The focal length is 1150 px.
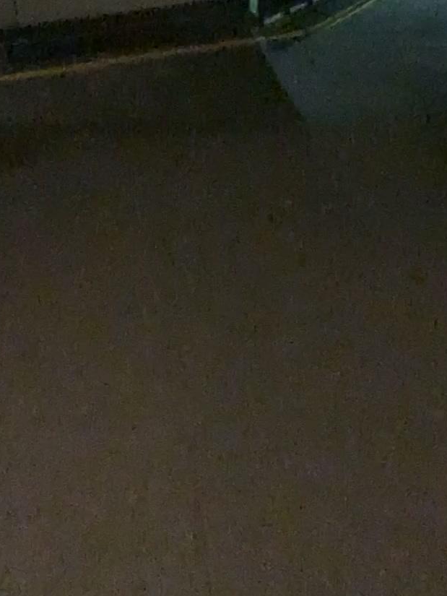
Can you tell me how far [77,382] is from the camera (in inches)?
135

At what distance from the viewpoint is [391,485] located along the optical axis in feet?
9.38

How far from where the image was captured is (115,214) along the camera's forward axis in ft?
16.1

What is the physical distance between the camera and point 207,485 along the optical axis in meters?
2.89

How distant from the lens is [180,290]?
13.5ft

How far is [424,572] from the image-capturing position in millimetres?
2529

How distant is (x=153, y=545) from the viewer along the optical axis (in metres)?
2.67

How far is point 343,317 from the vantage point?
3.83m

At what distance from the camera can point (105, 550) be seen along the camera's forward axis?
2649mm
